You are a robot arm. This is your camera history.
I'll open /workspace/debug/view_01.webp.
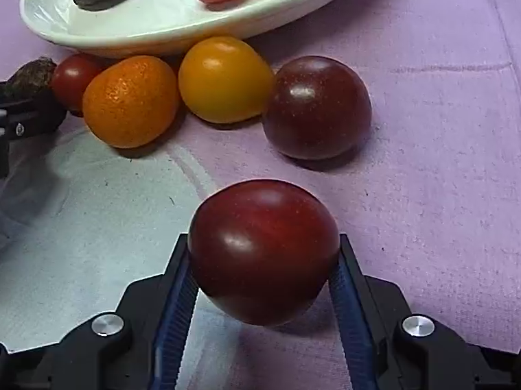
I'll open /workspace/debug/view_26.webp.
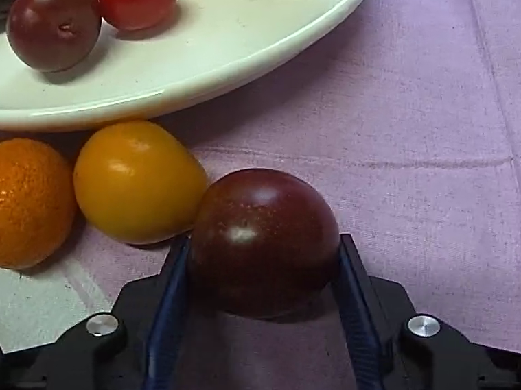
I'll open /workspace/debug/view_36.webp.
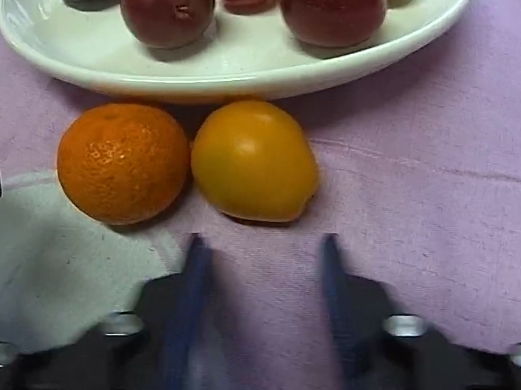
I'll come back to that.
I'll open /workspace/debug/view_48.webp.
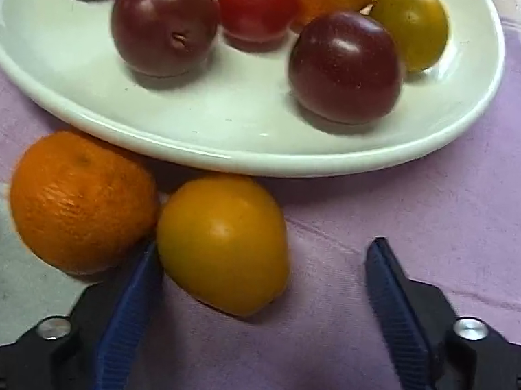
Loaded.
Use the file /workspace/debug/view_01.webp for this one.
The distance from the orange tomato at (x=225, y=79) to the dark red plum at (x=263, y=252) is 3 in.
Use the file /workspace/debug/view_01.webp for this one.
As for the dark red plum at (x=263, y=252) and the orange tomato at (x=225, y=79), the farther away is the orange tomato.
